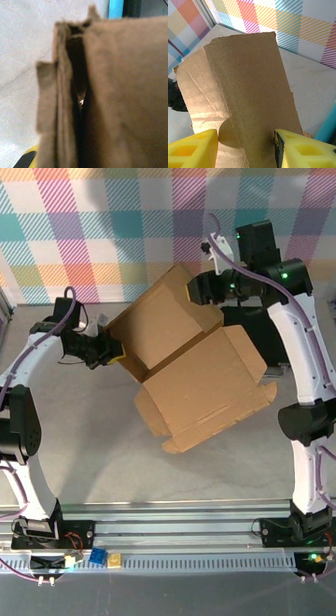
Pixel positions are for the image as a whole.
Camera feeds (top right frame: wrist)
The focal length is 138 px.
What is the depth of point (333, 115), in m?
0.37
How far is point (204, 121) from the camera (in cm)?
10.4
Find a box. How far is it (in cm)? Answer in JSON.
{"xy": [238, 87], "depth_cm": 8.6}
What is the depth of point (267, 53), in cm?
10.8
